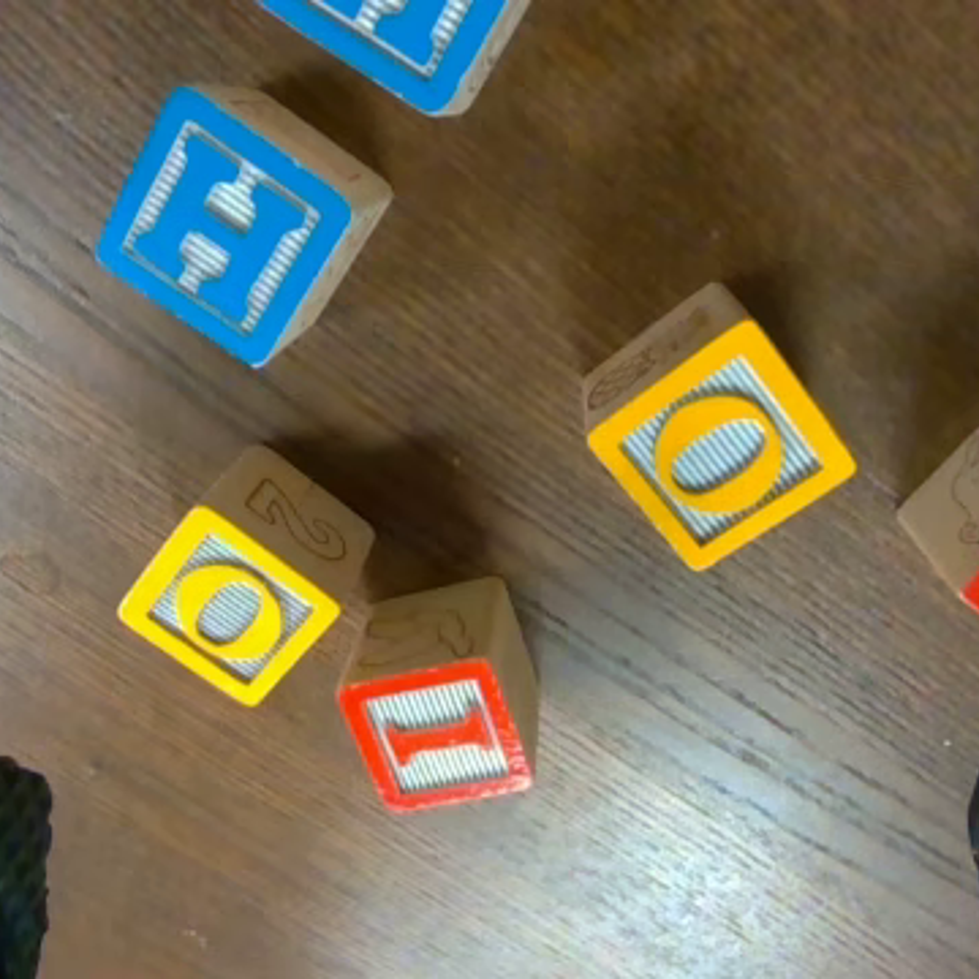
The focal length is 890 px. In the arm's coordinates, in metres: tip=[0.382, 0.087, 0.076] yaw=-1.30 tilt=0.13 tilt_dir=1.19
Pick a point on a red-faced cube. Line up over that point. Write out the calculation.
Red-faced cube: at (441, 689)
Spot straight below the gripper: (523, 507)
Gap right in the picture ≈ -0.012 m
Gap up in the picture ≈ -0.023 m
Picture right, in the arm's axes = (cos(yaw), sin(yaw)) = (cos(-1.30), sin(-1.30)) = (0.267, -0.964)
Picture up, in the arm's axes = (-sin(yaw), cos(yaw)) = (0.964, 0.267)
Move = gap right × picture right + gap up × picture up = -0.012 × (0.267, -0.964) + (-0.023) × (0.964, 0.267) = (-0.025, 0.005) m
New position = tip + move = (0.382, 0.087) + (-0.025, 0.005) = (0.357, 0.092) m
Distance to move = √((-0.025)² + 0.005²) = 0.025 m
Lined up to begin with (within 0.02 m)? 0.025 ≥ 0.02, so no
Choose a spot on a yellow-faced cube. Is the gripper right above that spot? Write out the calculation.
Yellow-faced cube: at (713, 439)
Spot straight below the gripper: (523, 507)
Gap right in the picture ≈ 0.030 m
Gap up in the picture ≈ 0.026 m
Picture right, in the arm's axes = (cos(yaw), sin(yaw)) = (cos(-1.30), sin(-1.30)) = (0.267, -0.964)
Picture up, in the arm's axes = (-sin(yaw), cos(yaw)) = (0.964, 0.267)
Move = gap right × picture right + gap up × picture up = 0.030 × (0.267, -0.964) + 0.026 × (0.964, 0.267) = (0.033, -0.022) m
New position = tip + move = (0.382, 0.087) + (0.033, -0.022) = (0.415, 0.065) m
Distance to move = √(0.033² + (-0.022)²) = 0.040 m
Lined up (within 0.02 m)? 0.040 ≥ 0.02, so no
